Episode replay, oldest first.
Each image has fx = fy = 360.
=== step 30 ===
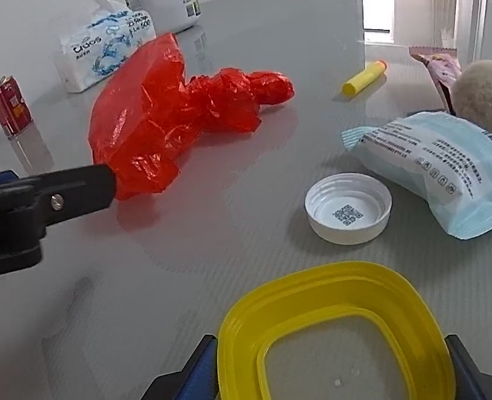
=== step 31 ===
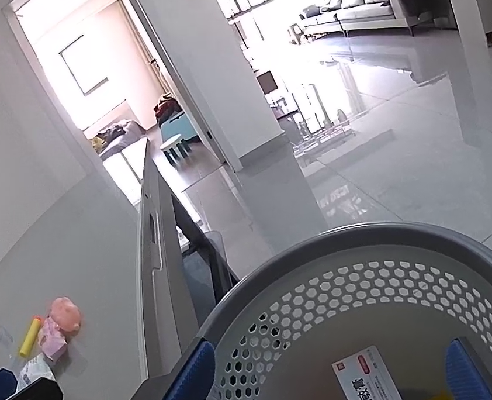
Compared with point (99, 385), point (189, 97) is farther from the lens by two thousand one hundred forty-eight millimetres.
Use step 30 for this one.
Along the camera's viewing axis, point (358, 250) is one hundred fifty-seven millimetres out.
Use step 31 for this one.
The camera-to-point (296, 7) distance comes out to six thousand ninety-five millimetres.
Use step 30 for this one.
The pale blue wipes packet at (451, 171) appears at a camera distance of one hundred thirty-one millimetres.
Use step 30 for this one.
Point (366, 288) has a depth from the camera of one hundred twenty-two millimetres.
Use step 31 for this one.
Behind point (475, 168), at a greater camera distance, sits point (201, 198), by one thousand one hundred fifty-seven millimetres.
